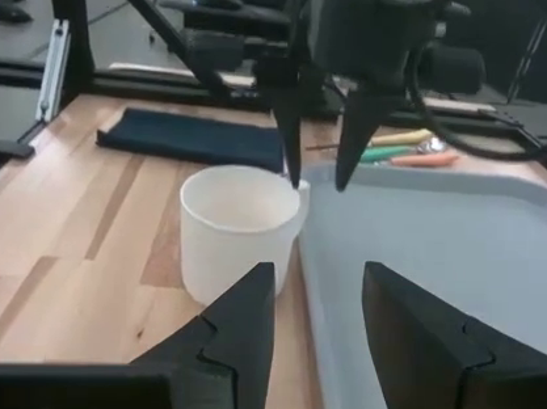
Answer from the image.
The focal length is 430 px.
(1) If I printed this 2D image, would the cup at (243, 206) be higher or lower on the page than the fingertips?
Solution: higher
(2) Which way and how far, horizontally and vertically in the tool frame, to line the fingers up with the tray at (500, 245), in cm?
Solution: right by 22.5 cm, then down by 14.5 cm
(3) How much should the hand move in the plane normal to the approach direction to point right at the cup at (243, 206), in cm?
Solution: left by 3.9 cm, then down by 6.8 cm
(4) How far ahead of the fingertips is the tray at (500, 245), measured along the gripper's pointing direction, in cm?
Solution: about 31.2 cm
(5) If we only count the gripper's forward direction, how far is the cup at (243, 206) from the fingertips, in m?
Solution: about 0.227 m
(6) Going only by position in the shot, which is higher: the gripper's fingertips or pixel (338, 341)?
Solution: the gripper's fingertips
